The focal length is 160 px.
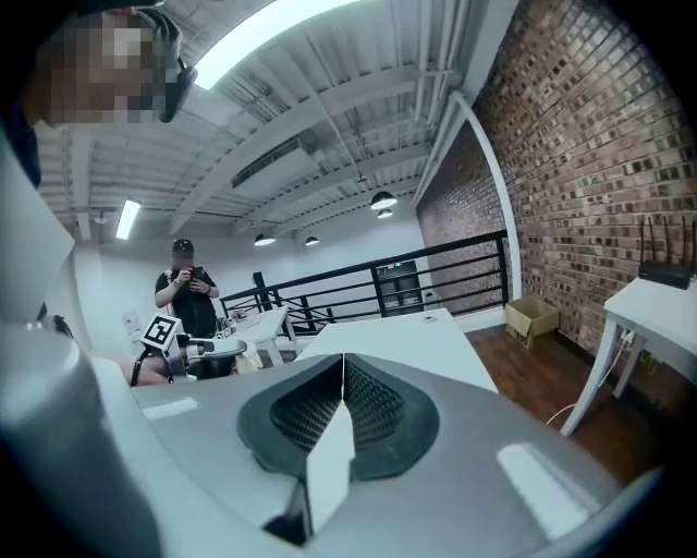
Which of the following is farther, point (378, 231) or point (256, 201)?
point (378, 231)

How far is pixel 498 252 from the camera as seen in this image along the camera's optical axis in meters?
1.30

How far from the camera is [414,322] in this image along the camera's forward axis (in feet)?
2.07

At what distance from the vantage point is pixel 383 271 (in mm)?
5964

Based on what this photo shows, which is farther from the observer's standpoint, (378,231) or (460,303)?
(378,231)

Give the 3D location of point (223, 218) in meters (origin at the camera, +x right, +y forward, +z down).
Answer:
(-3.090, 3.440, -1.406)

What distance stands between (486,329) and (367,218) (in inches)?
187.16

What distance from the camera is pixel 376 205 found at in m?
2.78

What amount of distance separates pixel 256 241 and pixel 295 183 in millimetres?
1543

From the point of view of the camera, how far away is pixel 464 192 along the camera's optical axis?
194.2 centimetres

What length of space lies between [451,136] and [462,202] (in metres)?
0.97

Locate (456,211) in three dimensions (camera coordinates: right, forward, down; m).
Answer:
(1.860, 2.394, -1.064)

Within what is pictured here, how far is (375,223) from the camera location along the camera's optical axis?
5.33 m

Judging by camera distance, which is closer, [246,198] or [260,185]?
[260,185]

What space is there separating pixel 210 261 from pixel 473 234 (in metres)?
5.35

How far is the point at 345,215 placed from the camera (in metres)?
5.45

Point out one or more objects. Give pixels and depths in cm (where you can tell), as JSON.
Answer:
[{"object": "person", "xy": [191, 289]}, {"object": "table", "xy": [403, 332], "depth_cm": 58.1}, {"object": "cardboard box", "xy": [530, 319]}, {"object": "black railing", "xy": [436, 278], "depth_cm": 480.2}]

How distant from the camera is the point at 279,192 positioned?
3.29 meters
